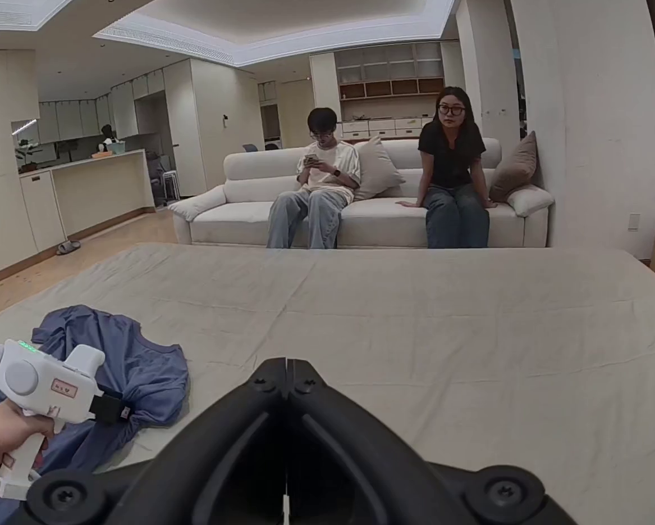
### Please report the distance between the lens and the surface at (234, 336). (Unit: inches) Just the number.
24.6

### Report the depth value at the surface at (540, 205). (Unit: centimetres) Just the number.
156.6

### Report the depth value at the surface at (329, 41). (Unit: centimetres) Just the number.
451.8

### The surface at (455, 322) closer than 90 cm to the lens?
yes

